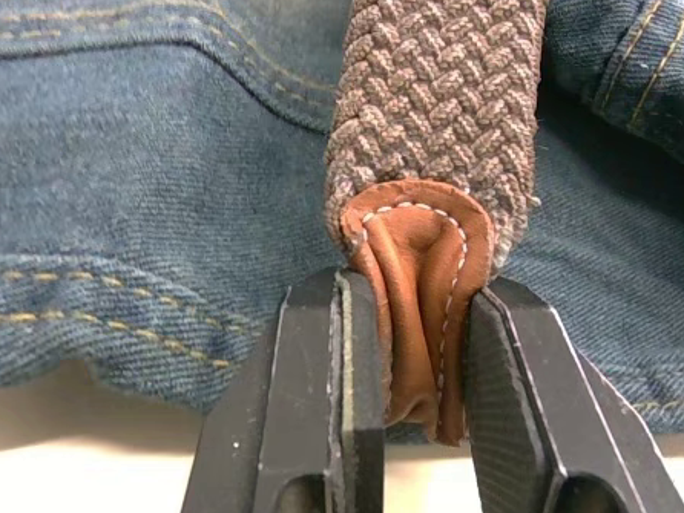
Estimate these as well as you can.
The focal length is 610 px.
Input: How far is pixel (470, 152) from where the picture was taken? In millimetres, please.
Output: 99 millimetres
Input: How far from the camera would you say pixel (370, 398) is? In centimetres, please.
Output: 7.1 centimetres
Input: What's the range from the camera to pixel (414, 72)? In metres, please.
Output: 0.105 metres
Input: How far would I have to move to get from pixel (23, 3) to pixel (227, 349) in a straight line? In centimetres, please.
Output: 8.7 centimetres
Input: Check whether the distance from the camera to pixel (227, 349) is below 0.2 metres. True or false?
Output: true
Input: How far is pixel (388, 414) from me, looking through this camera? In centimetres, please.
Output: 10.1 centimetres
